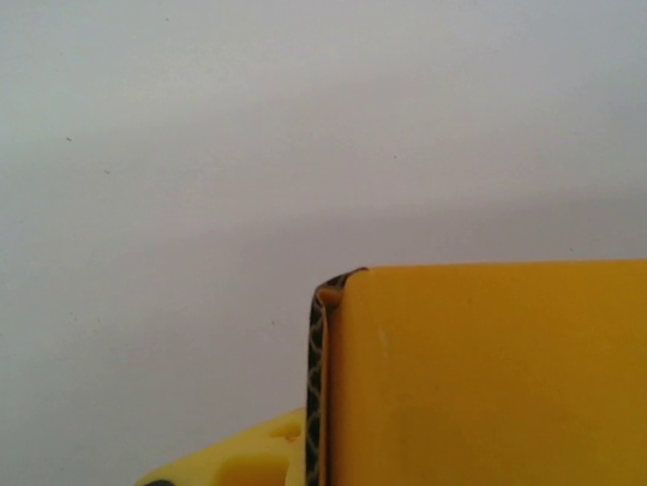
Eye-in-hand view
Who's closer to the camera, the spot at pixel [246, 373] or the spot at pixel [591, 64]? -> the spot at pixel [246, 373]
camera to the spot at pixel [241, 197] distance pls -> 17.7 cm
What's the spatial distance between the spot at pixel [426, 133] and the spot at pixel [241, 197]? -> 8.2 cm
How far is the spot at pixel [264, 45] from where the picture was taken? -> 22.4 cm
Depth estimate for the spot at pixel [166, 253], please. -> 16.3 cm
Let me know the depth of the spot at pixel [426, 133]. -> 19.8 cm
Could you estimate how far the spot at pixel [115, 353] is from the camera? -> 14.4 cm
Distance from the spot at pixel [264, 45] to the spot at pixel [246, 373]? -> 15.6 cm
